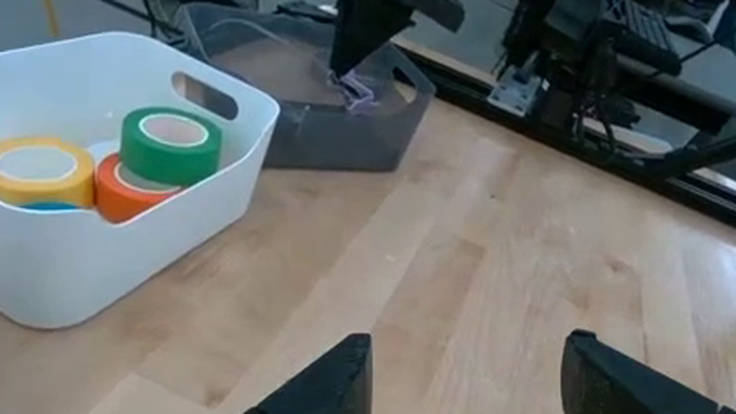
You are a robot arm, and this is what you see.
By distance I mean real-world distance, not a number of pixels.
> Determine the distance from point (x=15, y=262) to point (x=577, y=257). Tell me briefly.
About 0.413 m, straight-line.
> Of the two, point (x=312, y=144) and point (x=15, y=262), which one is farther back? Tell me briefly.
Farther: point (x=312, y=144)
> Guess how far point (x=572, y=296) is from the lens. Tell me briefly.
Somewhere near 0.446 m.
